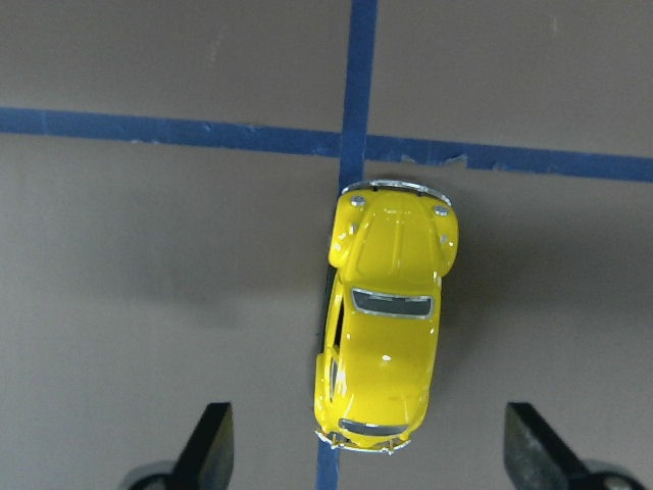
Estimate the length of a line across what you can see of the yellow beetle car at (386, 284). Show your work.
True span ~ 10.7 cm
Edges: (359, 450), (404, 182)
Apparent span = sqrt((404 - 359)**2 + (450 - 182)**2) = 272 px
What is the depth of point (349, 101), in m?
0.188
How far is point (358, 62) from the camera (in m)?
0.185
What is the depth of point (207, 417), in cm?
13.6
